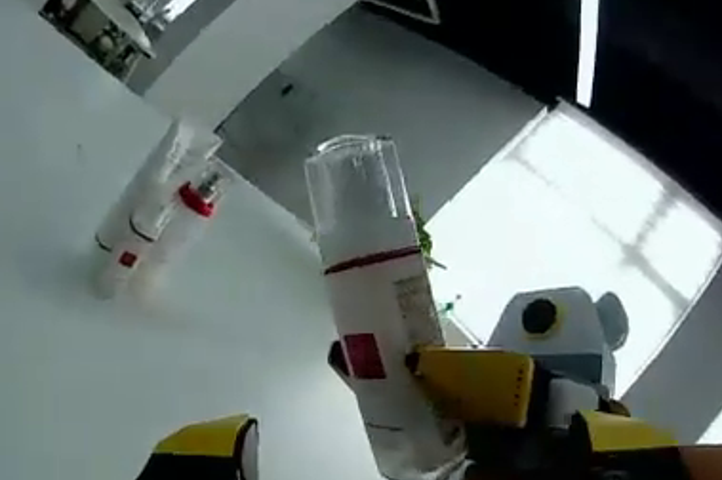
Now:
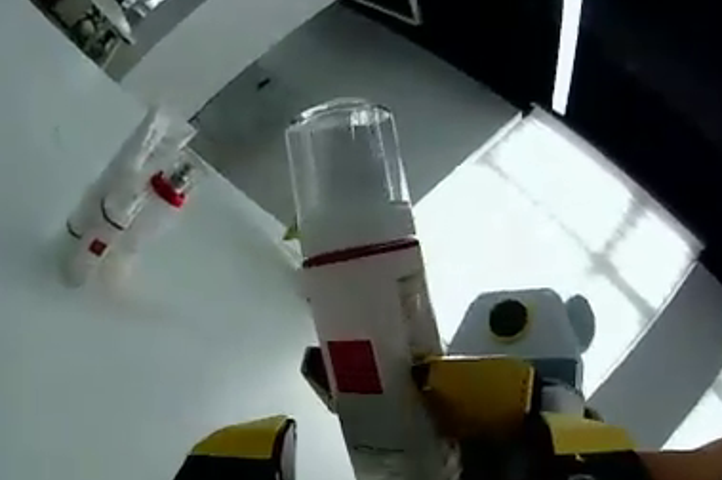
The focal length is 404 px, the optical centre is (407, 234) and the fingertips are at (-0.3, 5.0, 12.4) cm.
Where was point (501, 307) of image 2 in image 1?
[533, 306]
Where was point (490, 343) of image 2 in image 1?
[522, 341]
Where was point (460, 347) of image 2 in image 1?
[492, 344]
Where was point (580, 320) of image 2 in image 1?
[609, 317]
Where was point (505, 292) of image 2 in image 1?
[538, 291]
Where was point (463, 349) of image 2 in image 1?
[493, 345]
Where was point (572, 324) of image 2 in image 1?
[601, 321]
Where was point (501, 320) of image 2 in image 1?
[533, 319]
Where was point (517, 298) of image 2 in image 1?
[548, 296]
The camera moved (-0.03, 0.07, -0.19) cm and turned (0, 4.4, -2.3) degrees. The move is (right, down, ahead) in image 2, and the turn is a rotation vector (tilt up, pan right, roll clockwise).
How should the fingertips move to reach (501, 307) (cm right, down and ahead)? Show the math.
Same point in image 1: (533, 306)
Lens distortion: small
Without the rotation = (533, 306) rotated by (0, -4.4, 2.3) degrees = (497, 309)
Shift in x = 497 - 501 = -4 px, too small to triangulate
Estimated depth ≈ 21.5 cm
Right of the camera ≈ 5.2 cm
Down from the camera ≈ 4.0 cm
From the fingertips = (right, down, depth) - fingertips = (5.2, 4.0, 21.5) - (-0.3, 5.0, 12.4) = (5.5, -1.0, 9.1) cm
Is that point where the fingertips would close? no
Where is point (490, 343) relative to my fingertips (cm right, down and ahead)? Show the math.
Same point in image 1: (522, 341)
Lens distortion: small
Without the rotation = (522, 341) rotated by (0, -4.4, 2.3) degrees = (485, 343)
Shift in x = 485 - 490 = -5 px, too small to triangulate
Estimated depth ≈ 20.8 cm
Right of the camera ≈ 4.4 cm
Down from the camera ≈ 5.8 cm
From the fingertips = (right, down, depth) - fingertips = (4.4, 5.8, 20.8) - (-0.3, 5.0, 12.4) = (4.7, 0.8, 8.4) cm
Is that point where the fingertips would close? no
